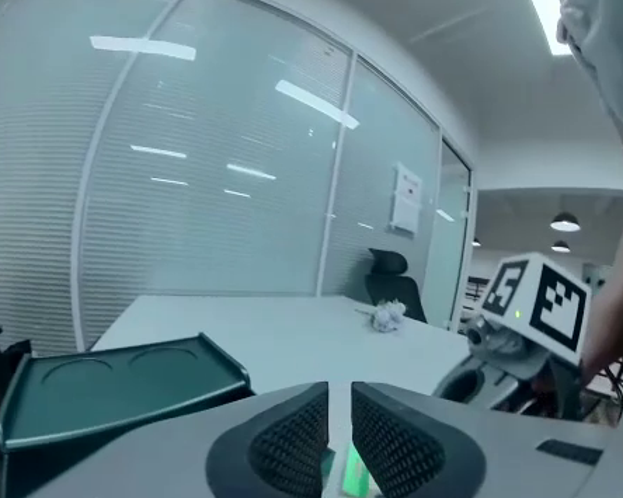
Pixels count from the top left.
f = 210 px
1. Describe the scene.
A gripper's two dark, textured fingers point over a white table in an office with frosted glass partitions. A dark green tray is on the left, and a small pale, crumpled-looking item lies farther back on the table. On the right, another device carries a white cube with black and white markers, and a dark chair stands behind the table.
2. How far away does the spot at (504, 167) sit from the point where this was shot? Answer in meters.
2.39 m
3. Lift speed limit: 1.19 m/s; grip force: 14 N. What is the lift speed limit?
The lift speed limit is 1.19 m/s.
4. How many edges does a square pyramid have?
A square pyramid has eight edges.
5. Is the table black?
No, it's white.
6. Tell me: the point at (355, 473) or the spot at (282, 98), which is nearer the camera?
the point at (355, 473)
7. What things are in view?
Gripper fingers, green tray, white table, dark chair, marker cube, glass partitions, ceiling lights.
